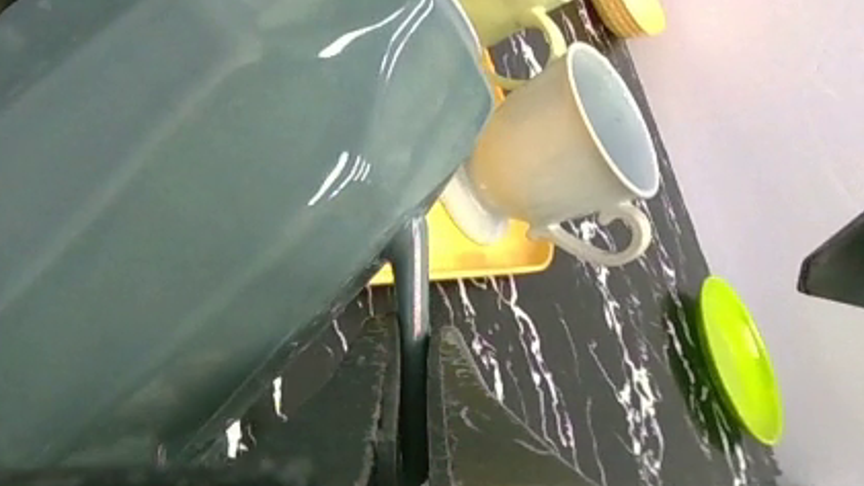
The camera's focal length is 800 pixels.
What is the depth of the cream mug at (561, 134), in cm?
41.2
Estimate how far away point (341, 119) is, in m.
0.121
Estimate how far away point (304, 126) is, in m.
0.119
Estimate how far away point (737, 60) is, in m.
0.842
